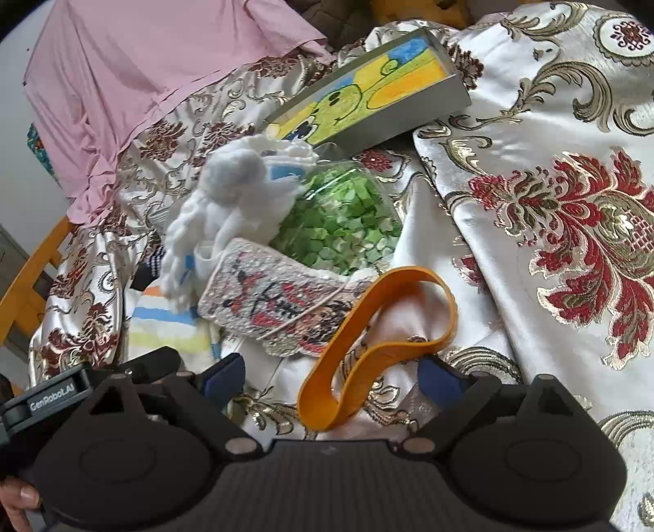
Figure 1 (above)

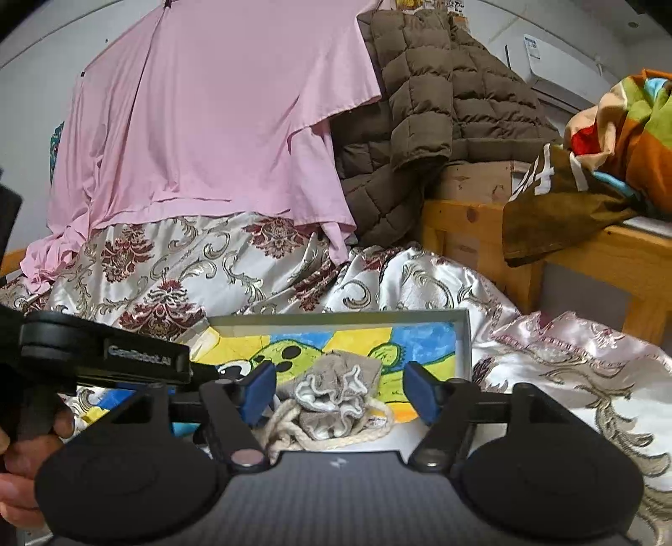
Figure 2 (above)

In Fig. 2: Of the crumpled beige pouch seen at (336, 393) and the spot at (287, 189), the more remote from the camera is the spot at (287, 189).
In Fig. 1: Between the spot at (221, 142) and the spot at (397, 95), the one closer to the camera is the spot at (397, 95).
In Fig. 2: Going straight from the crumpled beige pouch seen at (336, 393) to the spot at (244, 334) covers 27.0cm.
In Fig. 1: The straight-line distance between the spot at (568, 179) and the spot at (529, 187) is 3.3cm.
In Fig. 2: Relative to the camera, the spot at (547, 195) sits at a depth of 26.8cm.
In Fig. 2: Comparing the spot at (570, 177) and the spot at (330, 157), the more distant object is the spot at (330, 157).
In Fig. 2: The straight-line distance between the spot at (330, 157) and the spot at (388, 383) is 55.7cm.
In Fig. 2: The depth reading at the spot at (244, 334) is 39.8cm.
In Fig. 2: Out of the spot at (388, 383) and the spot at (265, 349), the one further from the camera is the spot at (265, 349).
